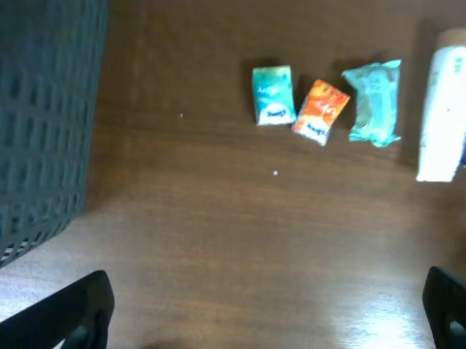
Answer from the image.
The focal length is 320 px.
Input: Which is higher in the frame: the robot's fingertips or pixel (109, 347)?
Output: the robot's fingertips
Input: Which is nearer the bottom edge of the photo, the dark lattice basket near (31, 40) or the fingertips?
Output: the fingertips
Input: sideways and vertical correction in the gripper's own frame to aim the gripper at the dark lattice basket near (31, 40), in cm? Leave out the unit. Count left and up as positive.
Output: 18.9, 6.0
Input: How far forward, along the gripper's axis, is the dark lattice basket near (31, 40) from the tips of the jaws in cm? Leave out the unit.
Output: 19.7
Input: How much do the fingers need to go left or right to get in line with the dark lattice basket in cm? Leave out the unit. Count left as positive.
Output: 18.9
